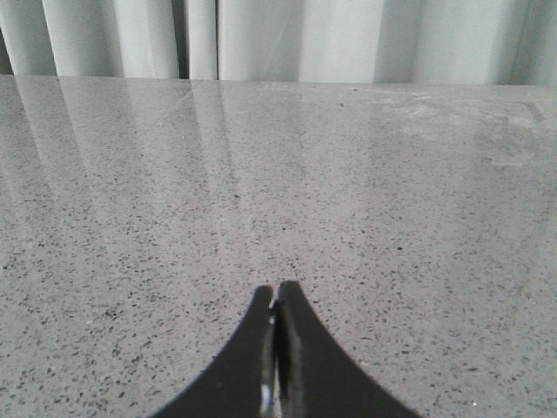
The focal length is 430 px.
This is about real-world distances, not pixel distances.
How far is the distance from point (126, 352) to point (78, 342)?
0.97 inches

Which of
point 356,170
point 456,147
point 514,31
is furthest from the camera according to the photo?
point 514,31

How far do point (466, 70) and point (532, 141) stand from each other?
0.231 metres

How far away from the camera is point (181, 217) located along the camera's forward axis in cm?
30.1

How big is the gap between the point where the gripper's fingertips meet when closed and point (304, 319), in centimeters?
2.6

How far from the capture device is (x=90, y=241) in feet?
0.906

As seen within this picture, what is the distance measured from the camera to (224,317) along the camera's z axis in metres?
0.217

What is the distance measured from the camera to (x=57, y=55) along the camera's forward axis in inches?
26.13

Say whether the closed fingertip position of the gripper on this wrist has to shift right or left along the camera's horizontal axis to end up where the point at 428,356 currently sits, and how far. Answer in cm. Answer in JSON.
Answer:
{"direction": "right", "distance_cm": 6.6}

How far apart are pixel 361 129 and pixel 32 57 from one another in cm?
55.4

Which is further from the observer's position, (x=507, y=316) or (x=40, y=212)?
(x=40, y=212)

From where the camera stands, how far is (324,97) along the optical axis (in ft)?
1.860

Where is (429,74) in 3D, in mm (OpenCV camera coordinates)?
(224, -181, 627)

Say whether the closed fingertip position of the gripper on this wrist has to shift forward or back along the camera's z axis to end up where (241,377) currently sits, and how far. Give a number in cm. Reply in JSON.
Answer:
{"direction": "back", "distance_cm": 4.5}

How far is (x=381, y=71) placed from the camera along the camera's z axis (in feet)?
2.044

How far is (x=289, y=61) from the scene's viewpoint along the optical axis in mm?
636

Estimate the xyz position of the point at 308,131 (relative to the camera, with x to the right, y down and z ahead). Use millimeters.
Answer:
(35, -72, 457)

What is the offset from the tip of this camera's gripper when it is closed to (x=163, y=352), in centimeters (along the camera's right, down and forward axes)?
(-5.4, 3.8, 8.1)

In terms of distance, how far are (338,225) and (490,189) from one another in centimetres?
13.4

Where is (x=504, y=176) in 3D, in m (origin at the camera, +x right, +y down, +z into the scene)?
(0.188, -0.019, 0.356)

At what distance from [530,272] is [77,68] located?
2.194 ft

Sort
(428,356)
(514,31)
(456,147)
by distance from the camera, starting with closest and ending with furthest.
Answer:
1. (428,356)
2. (456,147)
3. (514,31)

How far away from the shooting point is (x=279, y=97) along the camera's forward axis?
572 millimetres

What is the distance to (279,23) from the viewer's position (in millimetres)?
612

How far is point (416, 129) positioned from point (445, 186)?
0.439 feet

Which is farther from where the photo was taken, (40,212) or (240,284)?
(40,212)

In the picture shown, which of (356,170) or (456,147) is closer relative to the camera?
(356,170)
